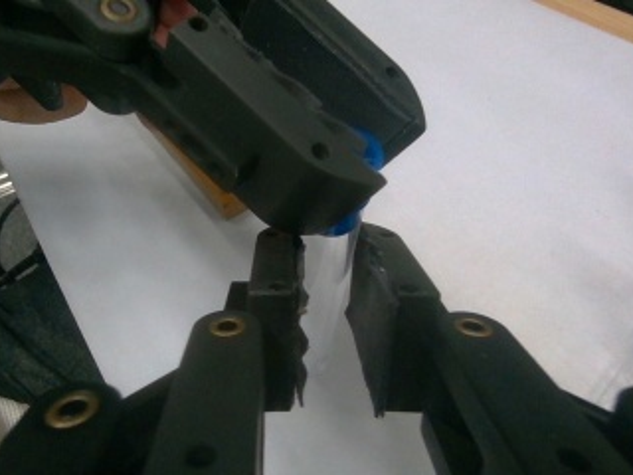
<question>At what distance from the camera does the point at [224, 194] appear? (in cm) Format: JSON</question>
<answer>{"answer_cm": 25.5}</answer>
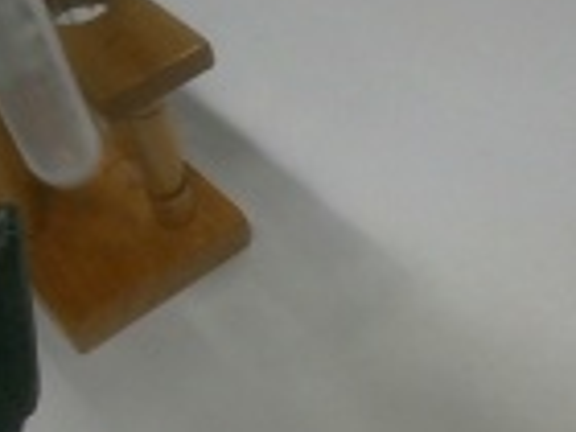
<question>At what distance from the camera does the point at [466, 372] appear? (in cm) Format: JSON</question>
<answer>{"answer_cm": 26.9}</answer>
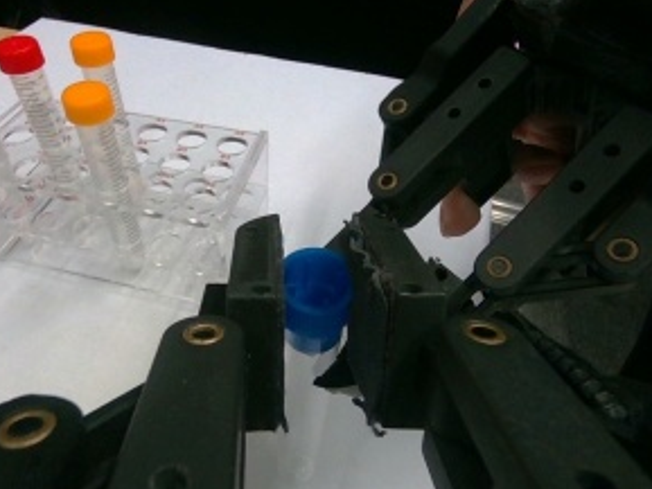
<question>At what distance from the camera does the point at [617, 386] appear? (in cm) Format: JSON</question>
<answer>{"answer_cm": 6.9}</answer>
